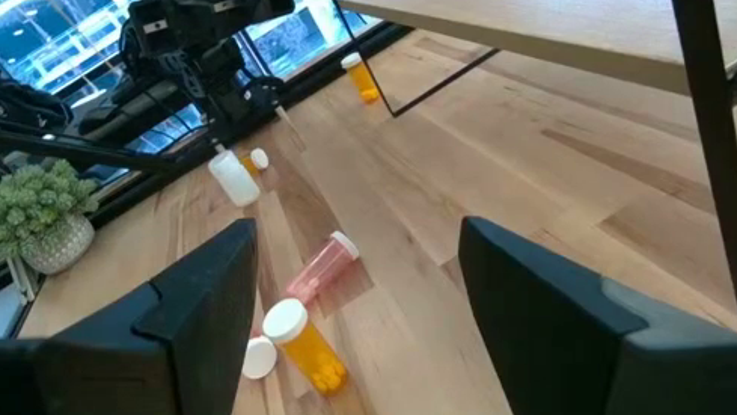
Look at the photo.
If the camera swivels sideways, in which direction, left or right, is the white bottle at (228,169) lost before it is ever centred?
right
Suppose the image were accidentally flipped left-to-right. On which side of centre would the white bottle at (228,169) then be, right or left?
right
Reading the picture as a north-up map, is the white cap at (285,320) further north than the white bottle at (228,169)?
no
